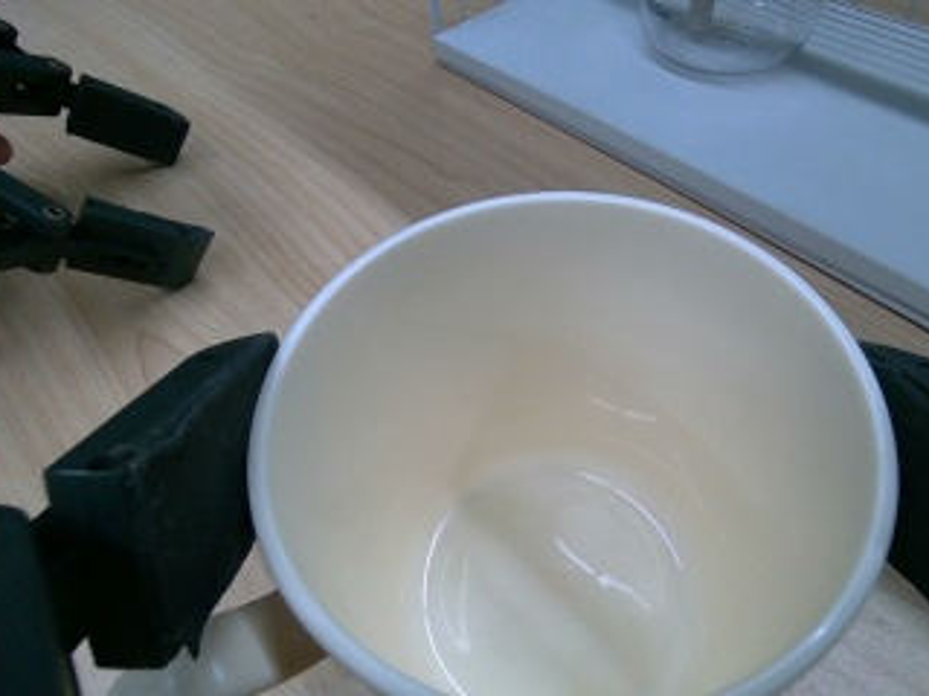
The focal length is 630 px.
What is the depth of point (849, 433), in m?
0.083
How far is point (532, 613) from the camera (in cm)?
12.0
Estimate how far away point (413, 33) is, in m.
0.331
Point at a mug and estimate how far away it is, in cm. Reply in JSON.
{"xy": [576, 477], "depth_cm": 13.5}
